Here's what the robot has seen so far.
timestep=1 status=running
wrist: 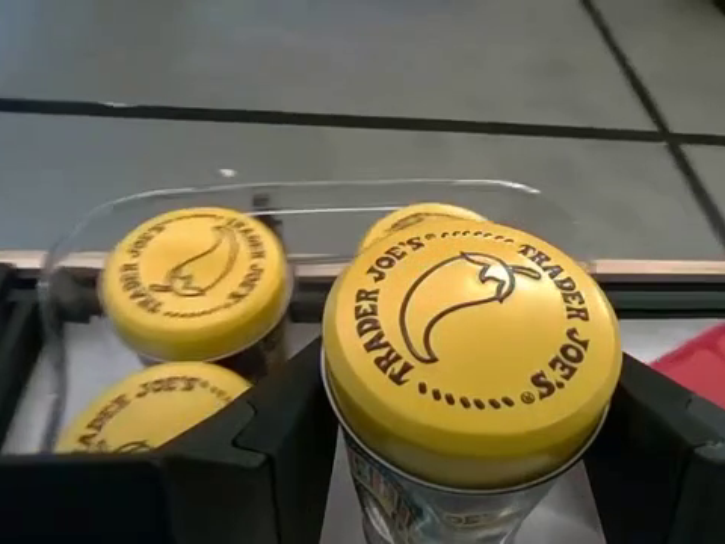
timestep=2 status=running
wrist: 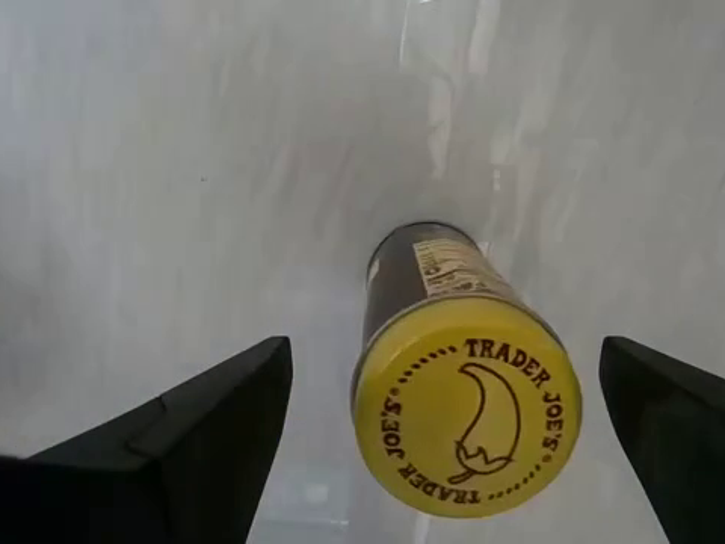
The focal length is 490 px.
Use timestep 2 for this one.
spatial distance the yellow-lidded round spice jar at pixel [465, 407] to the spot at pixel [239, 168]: 14 cm
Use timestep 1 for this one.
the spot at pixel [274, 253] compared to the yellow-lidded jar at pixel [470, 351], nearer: The yellow-lidded jar at pixel [470, 351]
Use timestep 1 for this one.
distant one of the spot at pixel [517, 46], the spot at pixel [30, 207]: The spot at pixel [517, 46]
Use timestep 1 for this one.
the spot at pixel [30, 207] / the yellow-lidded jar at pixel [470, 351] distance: 170 cm
